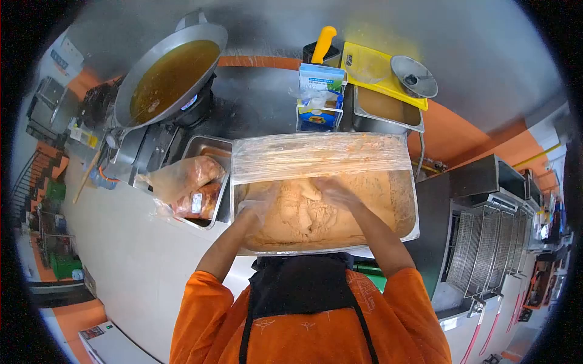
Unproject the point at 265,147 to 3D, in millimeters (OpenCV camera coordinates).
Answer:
(-80, -101, 499)

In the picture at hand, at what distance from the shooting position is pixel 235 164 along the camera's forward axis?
49.2 centimetres

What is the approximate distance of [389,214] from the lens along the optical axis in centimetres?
57.5

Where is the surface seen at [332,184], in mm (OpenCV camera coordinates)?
(104, 1, 516)

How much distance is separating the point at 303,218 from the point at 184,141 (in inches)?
24.47

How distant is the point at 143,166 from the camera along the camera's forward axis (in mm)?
688

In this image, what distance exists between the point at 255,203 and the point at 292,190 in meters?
0.148

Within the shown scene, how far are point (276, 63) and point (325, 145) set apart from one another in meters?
0.596

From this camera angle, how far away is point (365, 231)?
41.8 centimetres

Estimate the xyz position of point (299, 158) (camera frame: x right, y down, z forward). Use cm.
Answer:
(1.3, -6.8, 49.1)

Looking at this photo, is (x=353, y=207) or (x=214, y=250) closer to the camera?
(x=214, y=250)

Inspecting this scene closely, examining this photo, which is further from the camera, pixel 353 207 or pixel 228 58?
pixel 228 58

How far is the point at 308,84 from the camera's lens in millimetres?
468

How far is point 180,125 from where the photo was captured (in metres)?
0.660

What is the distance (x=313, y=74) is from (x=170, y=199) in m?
0.591

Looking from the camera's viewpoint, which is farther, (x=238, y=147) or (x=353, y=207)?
(x=238, y=147)

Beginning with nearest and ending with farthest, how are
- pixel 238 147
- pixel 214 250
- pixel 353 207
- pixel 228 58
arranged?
pixel 214 250 < pixel 353 207 < pixel 238 147 < pixel 228 58

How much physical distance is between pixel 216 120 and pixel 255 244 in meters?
0.522

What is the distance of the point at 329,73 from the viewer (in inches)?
16.59

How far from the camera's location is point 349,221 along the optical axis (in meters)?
0.607

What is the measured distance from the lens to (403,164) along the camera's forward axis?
48.8cm

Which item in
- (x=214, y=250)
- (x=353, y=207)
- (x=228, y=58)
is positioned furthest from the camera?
(x=228, y=58)

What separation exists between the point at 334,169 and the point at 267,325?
0.397 m
